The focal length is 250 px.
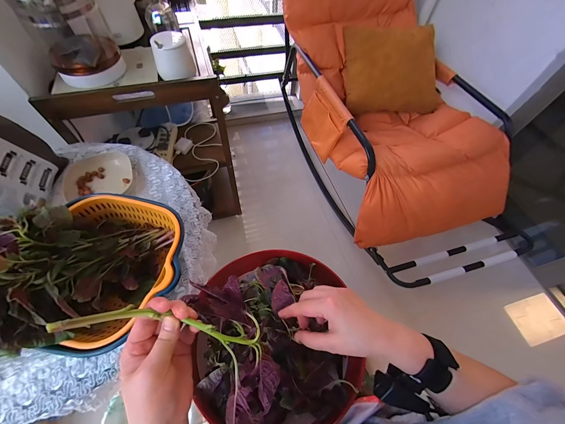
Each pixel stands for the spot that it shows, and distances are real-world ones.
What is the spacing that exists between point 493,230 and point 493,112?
0.477 metres

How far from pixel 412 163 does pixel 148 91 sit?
2.695 feet

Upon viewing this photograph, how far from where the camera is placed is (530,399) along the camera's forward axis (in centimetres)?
27.8

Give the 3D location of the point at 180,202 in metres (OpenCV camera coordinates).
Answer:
(-0.235, -0.022, 0.569)

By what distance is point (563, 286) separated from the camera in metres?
1.068

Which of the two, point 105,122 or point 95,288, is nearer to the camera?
point 95,288

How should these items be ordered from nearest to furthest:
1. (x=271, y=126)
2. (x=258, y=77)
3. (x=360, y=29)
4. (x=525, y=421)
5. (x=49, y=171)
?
(x=525, y=421), (x=49, y=171), (x=360, y=29), (x=258, y=77), (x=271, y=126)

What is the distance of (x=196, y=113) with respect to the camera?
115.9 centimetres

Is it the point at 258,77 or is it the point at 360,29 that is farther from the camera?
the point at 258,77

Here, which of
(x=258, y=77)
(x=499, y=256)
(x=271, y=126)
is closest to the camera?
(x=499, y=256)

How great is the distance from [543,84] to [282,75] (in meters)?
1.286

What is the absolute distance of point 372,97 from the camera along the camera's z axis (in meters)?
1.037

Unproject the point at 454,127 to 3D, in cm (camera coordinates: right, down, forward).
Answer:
(66.9, -32.8, 96.4)

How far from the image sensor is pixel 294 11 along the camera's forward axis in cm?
103.7

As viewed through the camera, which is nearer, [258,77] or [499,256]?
[499,256]

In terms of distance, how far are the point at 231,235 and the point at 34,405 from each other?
2.792 ft

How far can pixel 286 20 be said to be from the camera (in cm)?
107.1

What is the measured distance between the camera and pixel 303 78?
3.668 ft

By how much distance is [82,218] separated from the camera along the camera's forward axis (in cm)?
46.6

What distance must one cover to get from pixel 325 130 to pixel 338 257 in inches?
23.22

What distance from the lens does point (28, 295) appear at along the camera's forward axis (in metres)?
0.331

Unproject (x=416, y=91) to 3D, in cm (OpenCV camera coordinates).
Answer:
(52.4, -46.9, 96.7)
